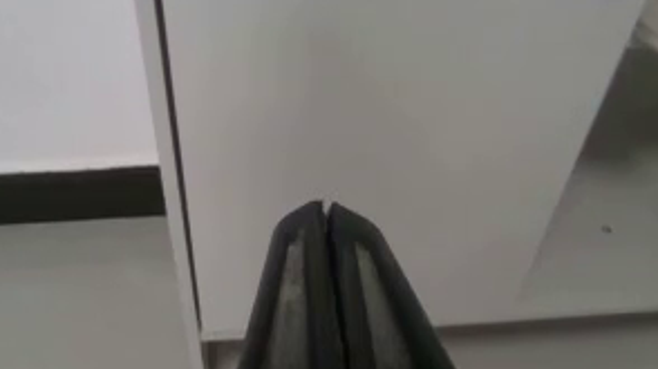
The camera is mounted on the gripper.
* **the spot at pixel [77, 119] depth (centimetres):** 64.3
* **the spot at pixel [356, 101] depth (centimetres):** 37.3
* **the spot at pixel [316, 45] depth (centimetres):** 34.7
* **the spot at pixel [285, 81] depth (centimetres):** 35.7
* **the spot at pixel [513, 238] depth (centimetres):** 47.6
